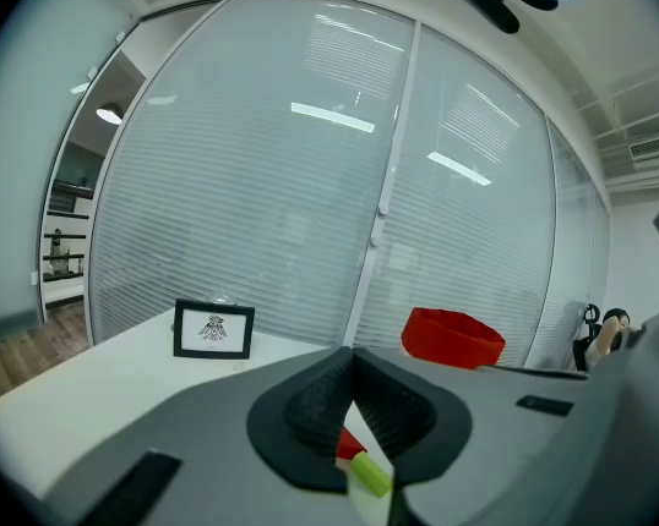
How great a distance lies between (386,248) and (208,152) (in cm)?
61.9

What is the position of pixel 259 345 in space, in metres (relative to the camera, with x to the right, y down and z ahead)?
(-0.166, 0.192, 0.406)

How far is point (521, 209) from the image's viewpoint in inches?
22.00

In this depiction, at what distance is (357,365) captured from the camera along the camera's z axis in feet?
0.319

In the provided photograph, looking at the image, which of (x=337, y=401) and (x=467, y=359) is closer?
(x=337, y=401)

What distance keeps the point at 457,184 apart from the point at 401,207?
0.256 metres

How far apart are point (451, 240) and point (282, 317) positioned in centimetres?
59.4

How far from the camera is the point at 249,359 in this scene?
0.348 meters

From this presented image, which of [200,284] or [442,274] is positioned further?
[442,274]

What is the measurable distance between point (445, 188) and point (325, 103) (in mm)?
492

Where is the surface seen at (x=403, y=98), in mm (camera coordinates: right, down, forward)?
(249, -588, 484)

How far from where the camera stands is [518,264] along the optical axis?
0.578 metres

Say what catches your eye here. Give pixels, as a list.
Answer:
- bar (372, 475)
- red block (348, 443)

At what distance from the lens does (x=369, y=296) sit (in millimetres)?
534

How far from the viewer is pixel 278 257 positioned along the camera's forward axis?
50.9 centimetres

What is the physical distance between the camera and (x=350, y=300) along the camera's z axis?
21.04 inches

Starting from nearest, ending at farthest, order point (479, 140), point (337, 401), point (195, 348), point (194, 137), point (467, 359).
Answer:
point (337, 401)
point (467, 359)
point (195, 348)
point (194, 137)
point (479, 140)

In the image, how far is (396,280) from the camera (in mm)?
537
